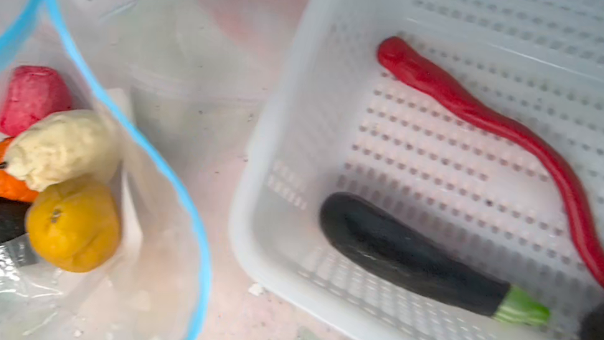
**Question:** After the wrist spins the camera 180 degrees about its viewing axis, where does the red chilli appear, left or right? Format: JSON
**Answer:** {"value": "left"}

**Question:** Turn this picture through a half turn: is the red chilli then on the left or right of it? Format: JSON
**Answer:** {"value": "left"}

